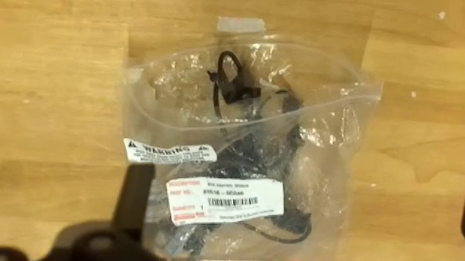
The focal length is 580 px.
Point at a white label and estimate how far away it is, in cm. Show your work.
Pixel: (225, 200)
Endpoints: (168, 202), (283, 198)
Size in the image = √((283 - 168)² + (202 - 198)²) = 115 px
True size ≈ 11.5 cm
Distance from the camera = focal length × true size / size in the image = 580 × 11.5 / 115 = 58.0 cm
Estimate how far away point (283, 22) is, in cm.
48.5
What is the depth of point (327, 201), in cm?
58.6
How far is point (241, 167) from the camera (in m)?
0.56
